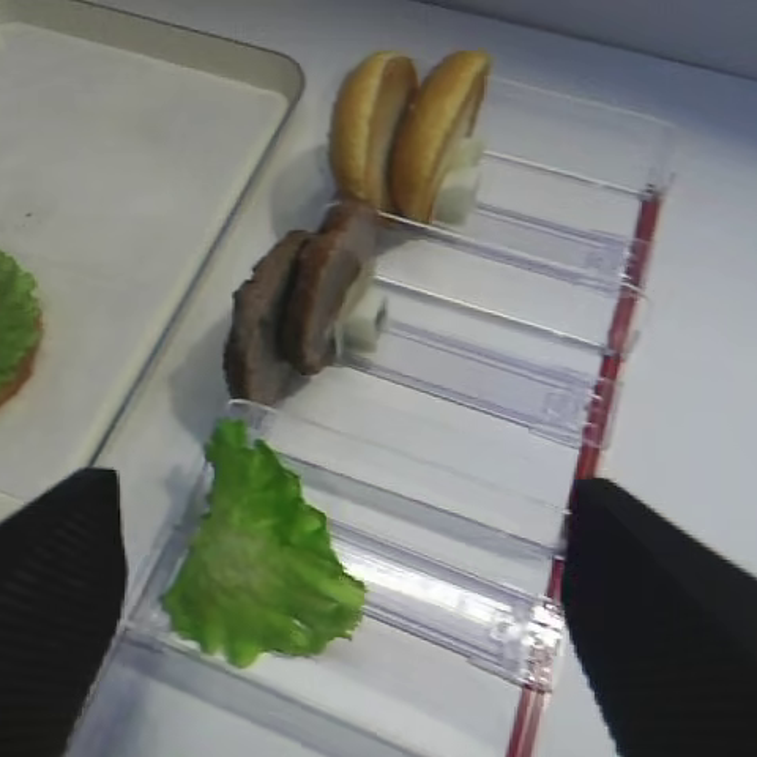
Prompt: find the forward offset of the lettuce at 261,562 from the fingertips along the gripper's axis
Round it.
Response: Around 0.15 metres

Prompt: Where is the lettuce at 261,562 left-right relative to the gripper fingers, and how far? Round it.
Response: Left: 0.04 metres

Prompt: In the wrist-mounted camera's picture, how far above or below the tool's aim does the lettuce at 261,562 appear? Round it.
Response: Down: 0.12 metres

